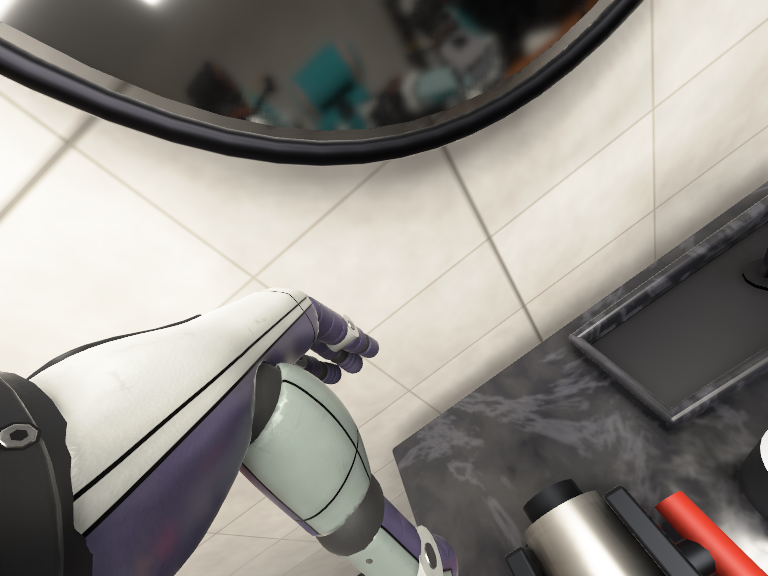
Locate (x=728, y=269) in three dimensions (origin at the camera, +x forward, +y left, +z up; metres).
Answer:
(0.483, -0.566, 0.030)

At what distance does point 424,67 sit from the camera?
0.948ft

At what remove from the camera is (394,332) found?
22.27 inches

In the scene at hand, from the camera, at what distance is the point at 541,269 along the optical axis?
0.597m

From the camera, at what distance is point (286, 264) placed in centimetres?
42.5

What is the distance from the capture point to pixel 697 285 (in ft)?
1.621

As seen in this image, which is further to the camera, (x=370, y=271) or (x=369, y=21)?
(x=370, y=271)

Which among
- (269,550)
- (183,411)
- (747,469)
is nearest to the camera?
(183,411)

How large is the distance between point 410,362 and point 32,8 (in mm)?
627

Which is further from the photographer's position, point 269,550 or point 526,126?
point 269,550

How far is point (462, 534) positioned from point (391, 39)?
2.211ft

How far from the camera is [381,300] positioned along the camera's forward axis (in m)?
0.514

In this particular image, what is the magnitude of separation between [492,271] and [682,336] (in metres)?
0.303

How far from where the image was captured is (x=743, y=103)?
0.524 metres

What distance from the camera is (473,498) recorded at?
49.9 centimetres

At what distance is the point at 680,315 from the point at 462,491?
46.9 cm

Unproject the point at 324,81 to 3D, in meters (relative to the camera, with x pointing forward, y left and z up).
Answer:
(0.271, 0.055, 0.190)

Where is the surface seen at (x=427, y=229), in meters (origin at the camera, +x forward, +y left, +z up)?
(0.465, -0.069, 0.093)

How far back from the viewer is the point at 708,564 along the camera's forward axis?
0.858 ft

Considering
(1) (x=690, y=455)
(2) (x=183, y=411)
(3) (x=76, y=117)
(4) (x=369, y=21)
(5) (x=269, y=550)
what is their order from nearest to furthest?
(2) (x=183, y=411) → (4) (x=369, y=21) → (3) (x=76, y=117) → (1) (x=690, y=455) → (5) (x=269, y=550)

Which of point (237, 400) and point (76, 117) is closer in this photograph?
point (237, 400)

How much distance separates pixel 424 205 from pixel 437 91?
0.159 metres

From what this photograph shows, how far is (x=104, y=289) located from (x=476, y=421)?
622 millimetres
